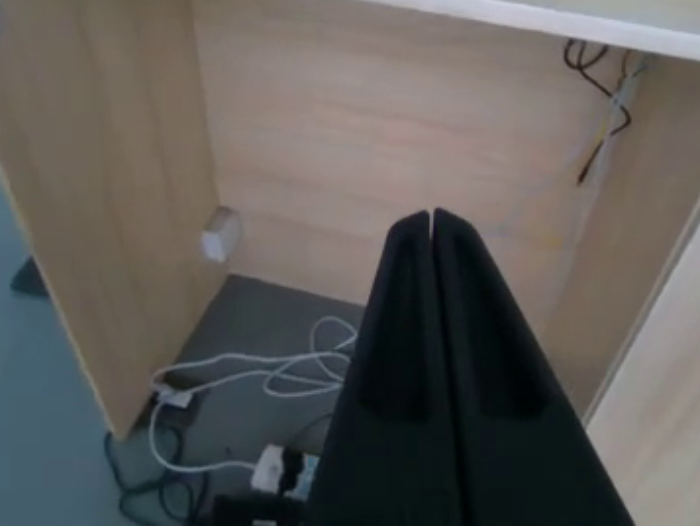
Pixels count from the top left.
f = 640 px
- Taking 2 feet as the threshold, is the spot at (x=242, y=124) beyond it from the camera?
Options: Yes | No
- Yes
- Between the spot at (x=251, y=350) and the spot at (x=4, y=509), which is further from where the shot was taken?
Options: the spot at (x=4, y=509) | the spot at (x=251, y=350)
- the spot at (x=251, y=350)
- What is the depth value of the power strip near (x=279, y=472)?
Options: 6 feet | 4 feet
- 4 feet
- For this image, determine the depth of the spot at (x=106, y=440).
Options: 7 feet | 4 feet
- 4 feet
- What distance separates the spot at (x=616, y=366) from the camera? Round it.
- 2 feet
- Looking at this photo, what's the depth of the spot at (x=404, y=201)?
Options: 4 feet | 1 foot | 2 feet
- 4 feet
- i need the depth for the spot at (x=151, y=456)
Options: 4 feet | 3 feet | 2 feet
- 4 feet
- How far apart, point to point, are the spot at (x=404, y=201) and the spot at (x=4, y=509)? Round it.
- 3 feet
